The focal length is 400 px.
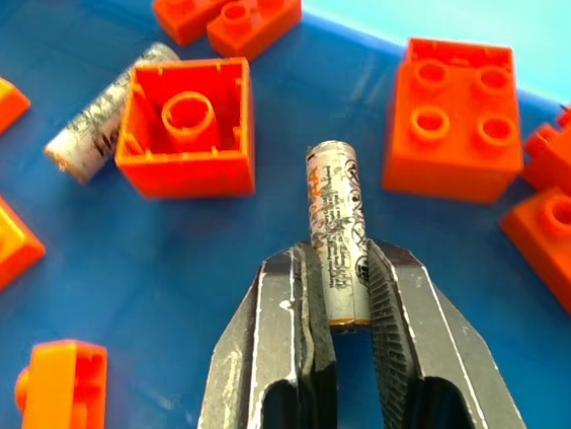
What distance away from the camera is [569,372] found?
0.092 m

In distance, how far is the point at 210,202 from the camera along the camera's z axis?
4.57 inches

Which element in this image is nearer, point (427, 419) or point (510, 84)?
point (427, 419)

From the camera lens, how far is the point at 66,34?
0.482ft

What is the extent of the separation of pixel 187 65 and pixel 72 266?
0.064 m

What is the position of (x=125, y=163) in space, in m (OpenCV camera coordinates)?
(-0.040, -0.013, 0.100)

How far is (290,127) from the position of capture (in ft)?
0.410

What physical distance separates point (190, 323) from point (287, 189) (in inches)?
1.79

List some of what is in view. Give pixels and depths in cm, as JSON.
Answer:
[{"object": "silver battery", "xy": [332, 216], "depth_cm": 9.8}, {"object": "upturned orange brick", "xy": [186, 128], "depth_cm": 11.3}]

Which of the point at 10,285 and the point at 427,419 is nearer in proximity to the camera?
the point at 427,419

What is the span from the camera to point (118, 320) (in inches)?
4.04

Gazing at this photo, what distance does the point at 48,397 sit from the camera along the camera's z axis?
83 millimetres

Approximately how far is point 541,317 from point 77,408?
11.0cm

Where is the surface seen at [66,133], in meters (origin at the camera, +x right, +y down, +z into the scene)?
(-0.062, -0.023, 0.113)

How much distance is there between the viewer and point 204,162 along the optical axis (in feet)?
0.334

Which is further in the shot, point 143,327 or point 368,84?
point 368,84

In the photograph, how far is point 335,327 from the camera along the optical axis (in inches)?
3.46

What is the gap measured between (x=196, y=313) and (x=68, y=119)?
0.079 meters
